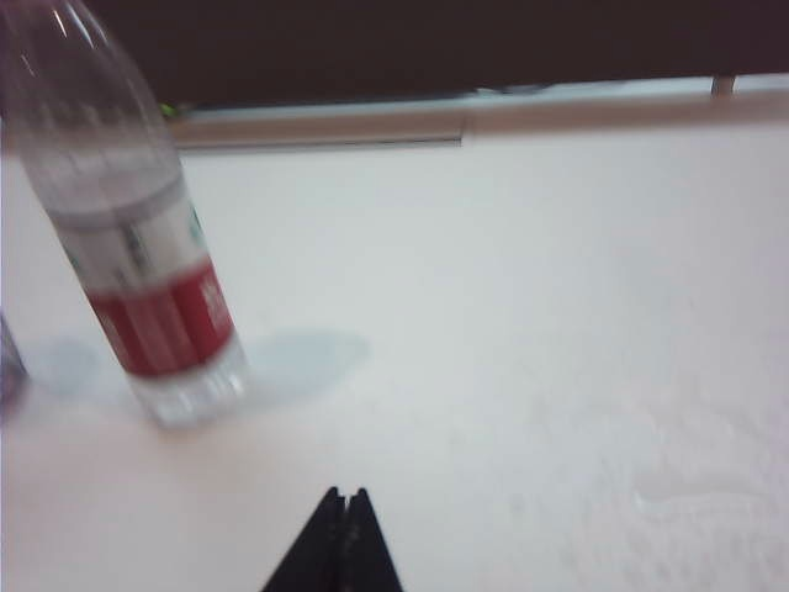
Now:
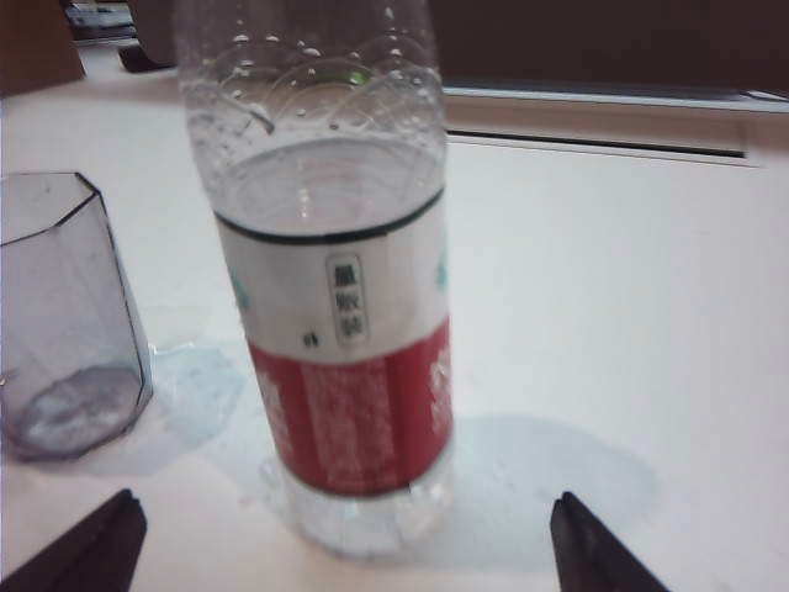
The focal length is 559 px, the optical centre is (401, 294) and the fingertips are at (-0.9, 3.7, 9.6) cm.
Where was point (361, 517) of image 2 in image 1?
[188, 398]
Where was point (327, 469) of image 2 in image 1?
[150, 359]
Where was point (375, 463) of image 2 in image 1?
[178, 347]
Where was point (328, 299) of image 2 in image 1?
[124, 250]
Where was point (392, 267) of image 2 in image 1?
[155, 225]
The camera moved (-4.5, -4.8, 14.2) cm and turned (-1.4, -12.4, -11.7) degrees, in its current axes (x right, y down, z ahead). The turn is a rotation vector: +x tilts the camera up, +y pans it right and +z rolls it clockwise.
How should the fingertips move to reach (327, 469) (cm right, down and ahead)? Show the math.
Match in image 1: (150, 359)
Lens distortion: small
With the camera's turn undone = (150, 359) rotated by (1.4, 12.4, 11.7) degrees = (278, 304)
Disparity in y = 304 - 469 = -165 px
Pixels from centre = 304 - 294 = 10 px
Depth = (focal length * move down - pixels from centre * move ahead) / disparity = (559 * (-4.8) - 10 * 14.2) / (-165) = (-2683.2 - 142) / (-165) = -2825.2 / (-165) = 17.1 cm
Right of the camera = (x - centre x) * depth / focal length = (327 - 401) * 17.1 / 559 = -2.3 cm
Down from the camera = (y - centre y) * depth / focal length = (469 - 294) * 17.1 / 559 = 5.4 cm
From the fingertips = (right, down, depth) - fingertips = (-2.3, 5.4, 17.1) - (-0.9, 3.7, 9.6) = (-1.4, 1.7, 7.5) cm
Would the fingertips close on that exact spot? no
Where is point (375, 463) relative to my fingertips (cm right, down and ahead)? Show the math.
Match in image 1: (178, 347)
Lens distortion: small
With the camera's turn undone = (178, 347) rotated by (1.4, 12.4, 11.7) degrees = (304, 299)
Disparity in y = 299 - 463 = -164 px
Pixels from centre = 299 - 294 = 5 px
Depth = (focal length * move down - pixels from centre * move ahead) / disparity = (559 * (-4.8) - 5 * 14.2) / (-164) = (-2683.2 - 71) / (-164) = -2754.2 / (-164) = 16.8 cm
Right of the camera = (x - centre x) * depth / focal length = (375 - 401) * 16.8 / 559 = -0.8 cm
Down from the camera = (y - centre y) * depth / focal length = (463 - 294) * 16.8 / 559 = 5.1 cm
From the fingertips = (right, down, depth) - fingertips = (-0.8, 5.1, 16.8) - (-0.9, 3.7, 9.6) = (0.1, 1.4, 7.2) cm
Would the fingertips close on that exact spot? no
